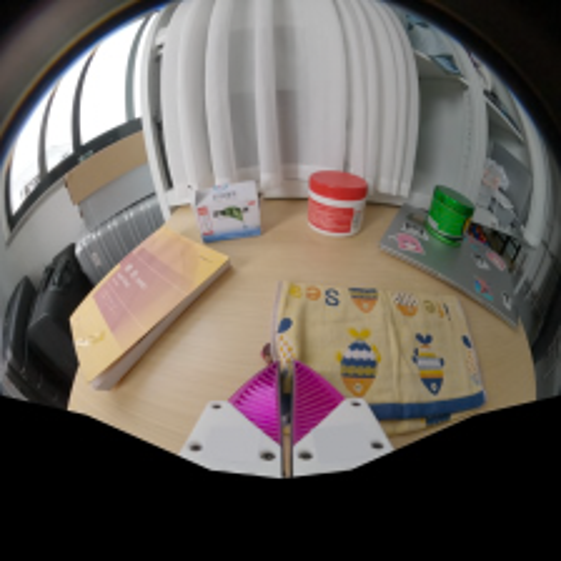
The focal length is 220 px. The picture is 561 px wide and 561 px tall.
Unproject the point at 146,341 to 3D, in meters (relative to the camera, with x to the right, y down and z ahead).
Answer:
(-0.145, 0.067, 0.198)

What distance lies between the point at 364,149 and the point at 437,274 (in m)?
0.233

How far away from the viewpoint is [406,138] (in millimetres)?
289

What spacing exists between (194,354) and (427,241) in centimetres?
38.5

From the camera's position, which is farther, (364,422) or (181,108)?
(181,108)

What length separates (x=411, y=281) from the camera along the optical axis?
0.875ft

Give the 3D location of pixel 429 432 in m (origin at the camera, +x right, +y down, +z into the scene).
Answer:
(0.139, 0.143, 0.126)

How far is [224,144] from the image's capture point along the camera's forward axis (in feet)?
1.009

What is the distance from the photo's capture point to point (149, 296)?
23.2cm

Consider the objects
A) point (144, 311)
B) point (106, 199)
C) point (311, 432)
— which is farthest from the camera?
point (106, 199)

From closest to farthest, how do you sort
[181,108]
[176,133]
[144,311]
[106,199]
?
[144,311]
[181,108]
[176,133]
[106,199]

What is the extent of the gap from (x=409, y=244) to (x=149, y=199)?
724mm

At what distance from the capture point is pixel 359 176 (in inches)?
12.95

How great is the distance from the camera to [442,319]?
0.692 ft

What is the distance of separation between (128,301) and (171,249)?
105 millimetres

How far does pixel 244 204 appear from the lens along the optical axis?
0.313 metres

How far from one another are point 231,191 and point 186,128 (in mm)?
141

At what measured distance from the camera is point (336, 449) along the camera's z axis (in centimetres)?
6.2

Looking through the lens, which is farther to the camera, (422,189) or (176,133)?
(422,189)

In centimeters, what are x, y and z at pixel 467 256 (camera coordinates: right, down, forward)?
(33.8, -4.2, 28.5)

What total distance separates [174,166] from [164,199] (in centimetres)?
14.0

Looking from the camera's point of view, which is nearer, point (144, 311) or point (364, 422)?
point (364, 422)

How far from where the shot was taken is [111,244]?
526 millimetres
